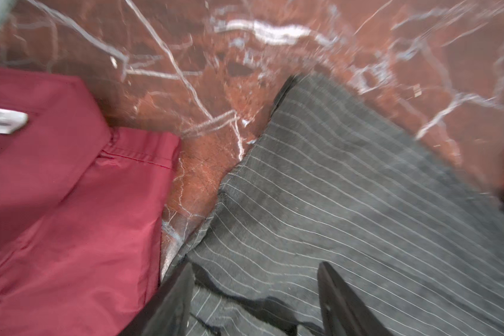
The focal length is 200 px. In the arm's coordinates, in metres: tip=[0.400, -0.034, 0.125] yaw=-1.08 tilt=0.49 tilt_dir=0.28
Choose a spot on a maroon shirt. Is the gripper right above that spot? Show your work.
Maroon shirt: pixel (72, 182)
Spot straight below the gripper: (242, 221)
Offset right in the image ≈ -0.141 m
Offset up in the image ≈ 0.036 m
Image right, in the arm's axes = (cos(yaw), sin(yaw)) = (cos(-1.08), sin(-1.08)) = (0.471, -0.882)
Image up, in the arm's axes = (-sin(yaw), cos(yaw)) = (0.882, 0.471)
Move = offset right × image right + offset up × image up = -0.141 × (0.471, -0.882) + 0.036 × (0.882, 0.471) = (-0.035, 0.141) m
Goal = tip + move = (0.400, -0.034) + (-0.035, 0.141) = (0.365, 0.107) m
Length of the move = √((-0.035)² + 0.141²) = 0.145 m
Lined up (within 0.02 m)? 0.145 ≥ 0.02, so no
